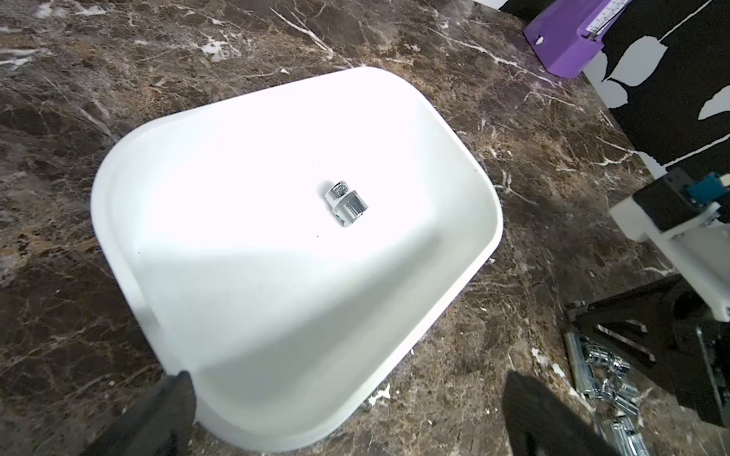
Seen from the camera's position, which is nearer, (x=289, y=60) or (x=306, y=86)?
(x=306, y=86)

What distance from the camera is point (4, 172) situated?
0.186 m

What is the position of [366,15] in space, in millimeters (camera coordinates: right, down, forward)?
(1, -256, 423)

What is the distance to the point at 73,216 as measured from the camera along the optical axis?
0.193 meters

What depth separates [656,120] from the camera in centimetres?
66.6

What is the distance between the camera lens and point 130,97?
237mm

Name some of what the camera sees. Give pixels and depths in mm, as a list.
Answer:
- lone socket (345, 204): 264 mm

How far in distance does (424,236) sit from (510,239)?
117 millimetres

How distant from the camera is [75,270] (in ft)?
0.606

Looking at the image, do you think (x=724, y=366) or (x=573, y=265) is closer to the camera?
(x=724, y=366)

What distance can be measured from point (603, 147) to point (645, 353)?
403 millimetres

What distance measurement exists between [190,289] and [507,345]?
0.248 m

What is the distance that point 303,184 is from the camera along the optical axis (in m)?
0.268

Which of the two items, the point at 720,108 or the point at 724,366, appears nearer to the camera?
the point at 724,366

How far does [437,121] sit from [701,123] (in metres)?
0.635

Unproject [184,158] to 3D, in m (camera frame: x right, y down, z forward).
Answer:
(-0.107, -0.039, 0.198)

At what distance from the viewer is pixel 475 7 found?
1.944 ft

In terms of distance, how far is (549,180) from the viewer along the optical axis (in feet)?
1.467
